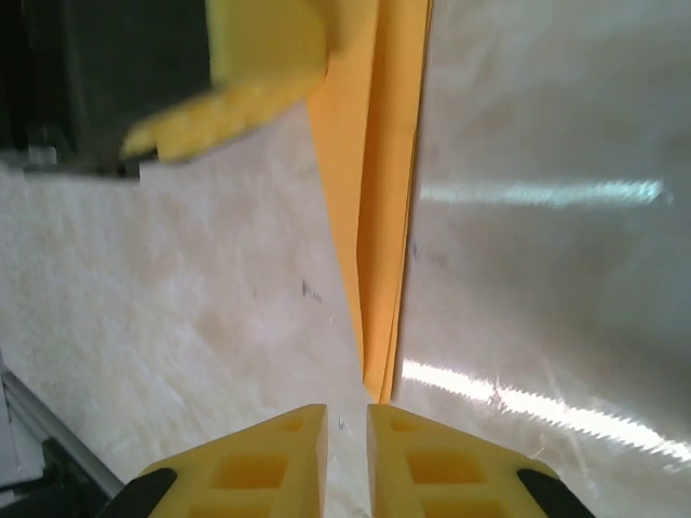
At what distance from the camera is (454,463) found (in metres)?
0.070

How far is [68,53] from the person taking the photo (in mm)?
87

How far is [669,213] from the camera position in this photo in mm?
89

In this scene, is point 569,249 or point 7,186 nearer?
point 569,249

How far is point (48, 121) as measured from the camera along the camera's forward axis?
0.305 ft

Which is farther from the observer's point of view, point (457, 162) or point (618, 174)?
point (457, 162)

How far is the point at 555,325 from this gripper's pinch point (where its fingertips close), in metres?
0.058

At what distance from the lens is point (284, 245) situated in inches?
6.64

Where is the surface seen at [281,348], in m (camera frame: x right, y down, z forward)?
(-0.027, 0.036, 0.181)

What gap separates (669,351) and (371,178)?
90 mm

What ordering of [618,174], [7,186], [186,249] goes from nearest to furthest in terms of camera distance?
[618,174] < [186,249] < [7,186]

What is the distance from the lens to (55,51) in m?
0.089

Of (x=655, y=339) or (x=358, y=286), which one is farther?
(x=358, y=286)

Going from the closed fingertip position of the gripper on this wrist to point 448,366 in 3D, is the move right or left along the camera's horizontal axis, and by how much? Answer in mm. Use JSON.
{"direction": "right", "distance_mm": 31}

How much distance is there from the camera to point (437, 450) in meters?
0.070

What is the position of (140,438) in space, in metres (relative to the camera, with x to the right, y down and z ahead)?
(-0.146, 0.125, 0.301)

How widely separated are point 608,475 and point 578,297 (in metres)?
0.046

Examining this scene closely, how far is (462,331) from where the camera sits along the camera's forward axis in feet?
0.410

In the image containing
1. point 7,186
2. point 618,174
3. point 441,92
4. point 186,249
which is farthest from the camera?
point 7,186

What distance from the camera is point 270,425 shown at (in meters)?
0.079

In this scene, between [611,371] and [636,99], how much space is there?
0.204 feet

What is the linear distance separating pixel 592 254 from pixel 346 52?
0.093 meters

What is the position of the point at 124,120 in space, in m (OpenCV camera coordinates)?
(-0.047, -0.031, 0.090)

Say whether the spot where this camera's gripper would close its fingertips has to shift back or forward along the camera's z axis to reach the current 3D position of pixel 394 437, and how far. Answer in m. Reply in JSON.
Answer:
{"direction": "back", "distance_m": 0.020}

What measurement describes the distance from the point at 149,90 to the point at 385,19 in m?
0.073

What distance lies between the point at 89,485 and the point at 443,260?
43.3cm

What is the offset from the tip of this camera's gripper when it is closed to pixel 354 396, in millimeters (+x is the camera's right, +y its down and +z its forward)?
(3, 14, 64)
